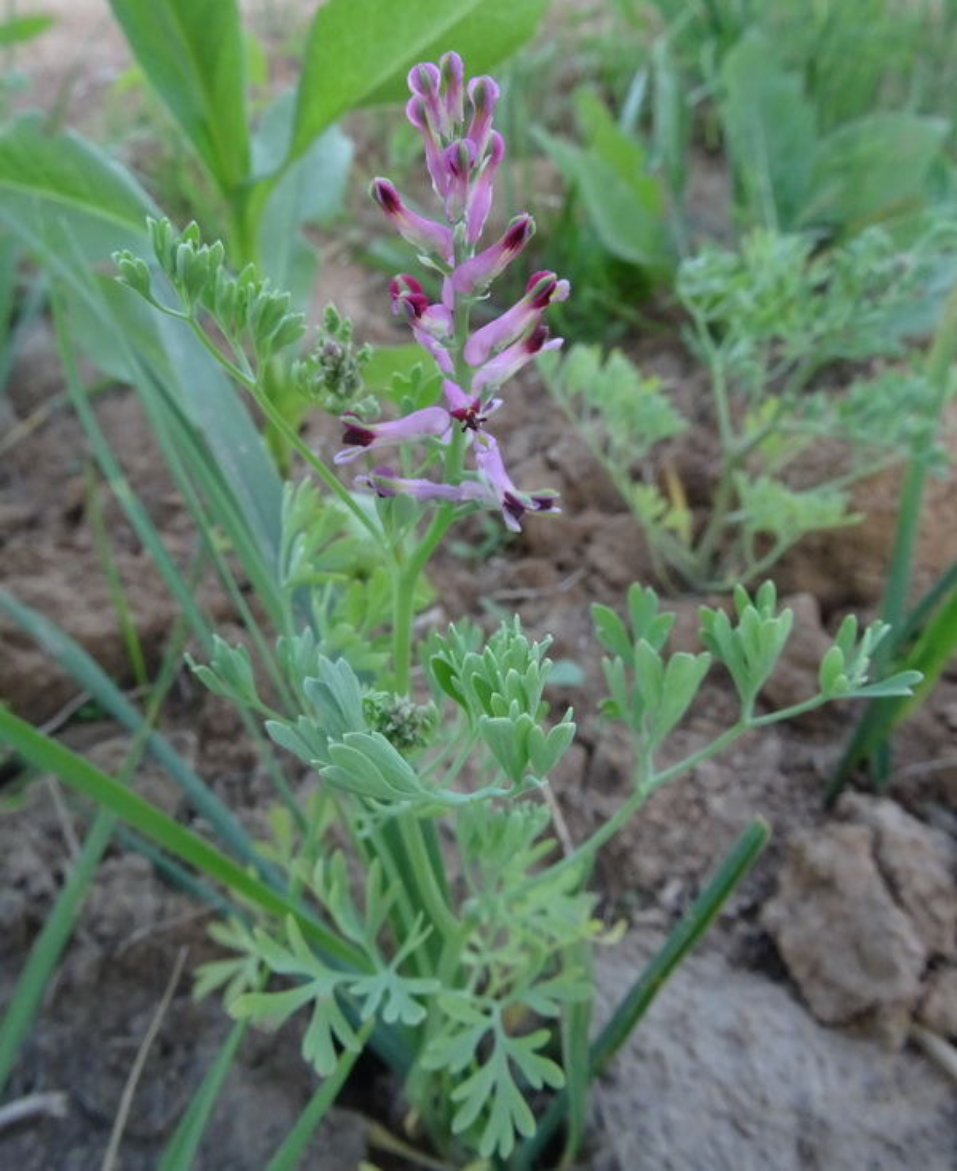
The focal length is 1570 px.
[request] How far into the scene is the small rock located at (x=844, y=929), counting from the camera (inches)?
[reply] About 7.3 in
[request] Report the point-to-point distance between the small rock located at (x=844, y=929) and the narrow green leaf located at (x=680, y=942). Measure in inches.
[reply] About 1.5 in
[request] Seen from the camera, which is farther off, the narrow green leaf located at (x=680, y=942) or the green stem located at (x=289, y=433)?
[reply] The narrow green leaf
